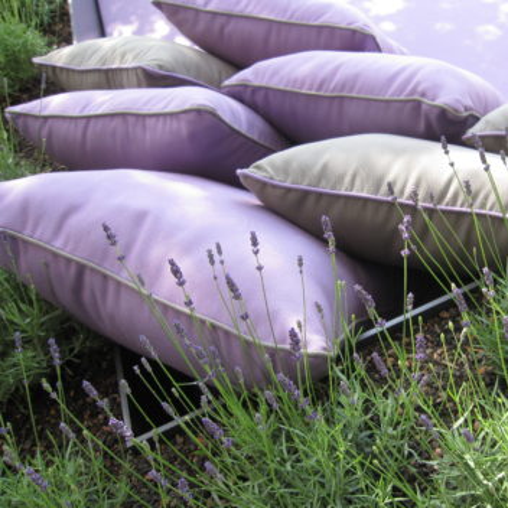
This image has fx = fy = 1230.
Physically, the purple cushion at (362, 94) is about 0.44 m in length.
Between the purple cushion at (362, 94) and the outdoor lounge cushion at (417, 192), the more distant from the lens is the purple cushion.
